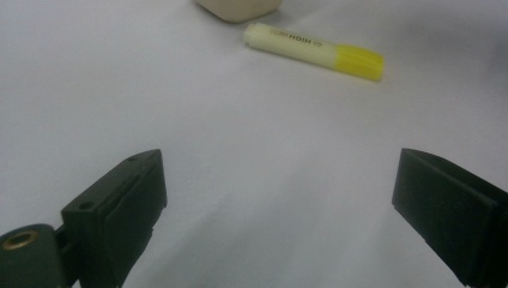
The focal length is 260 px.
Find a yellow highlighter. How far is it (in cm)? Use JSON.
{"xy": [350, 59], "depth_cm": 21.3}
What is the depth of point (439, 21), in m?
0.305
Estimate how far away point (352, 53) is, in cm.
21.5
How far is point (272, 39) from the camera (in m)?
0.221
